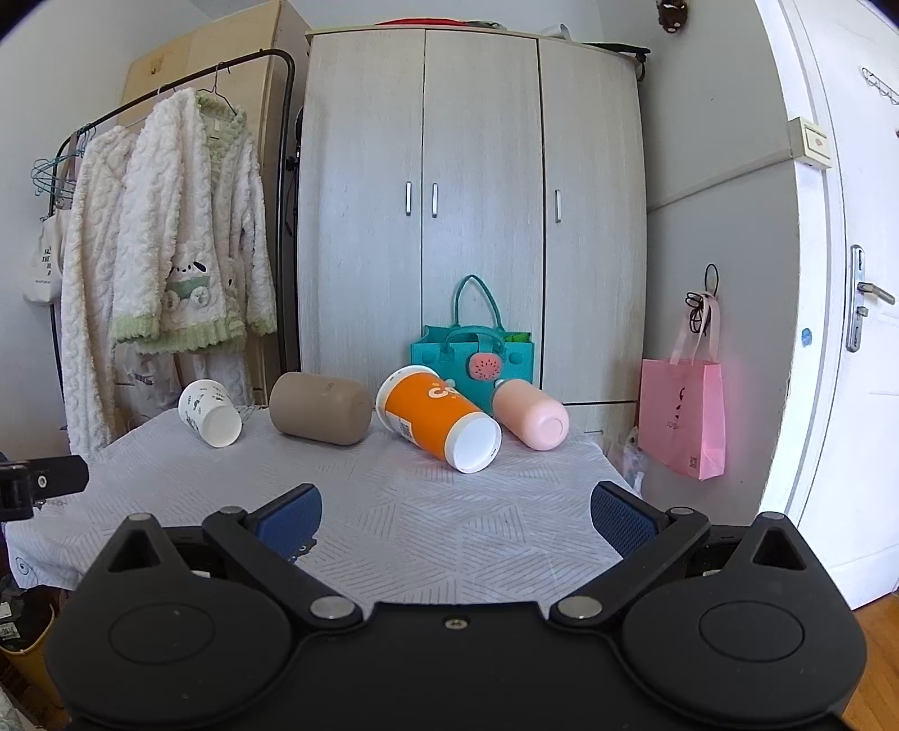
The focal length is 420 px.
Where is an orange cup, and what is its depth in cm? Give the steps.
Position in the image: (416, 404)
Edge pixels: (422, 448), (456, 391)
Apparent size = √((456 − 422)² + (448 − 391)²) = 66 px
True size ≈ 6.7 cm
Distance = focal length × true size ÷ apparent size = 420 × 6.7 ÷ 66 = 42.6 cm
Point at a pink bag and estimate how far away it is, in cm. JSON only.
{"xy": [681, 397], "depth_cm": 91.0}
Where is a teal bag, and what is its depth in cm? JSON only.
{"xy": [470, 356], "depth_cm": 98.6}
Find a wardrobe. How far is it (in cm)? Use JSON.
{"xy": [454, 153], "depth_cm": 104.6}
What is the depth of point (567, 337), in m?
1.214
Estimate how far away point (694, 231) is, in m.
0.930
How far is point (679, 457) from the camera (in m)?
0.900
